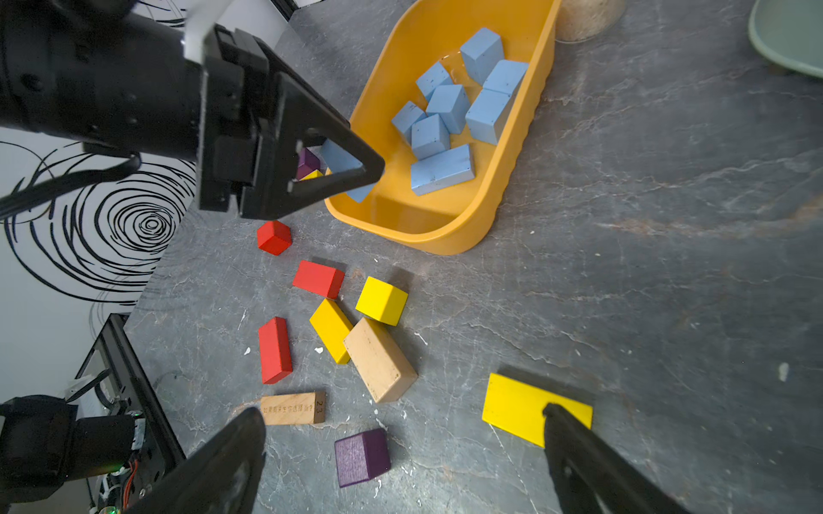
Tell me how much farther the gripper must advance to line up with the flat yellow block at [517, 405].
approx. 6.4 centimetres

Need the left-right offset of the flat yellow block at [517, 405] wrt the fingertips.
right: 7.3 centimetres

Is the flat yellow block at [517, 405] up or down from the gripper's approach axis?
down

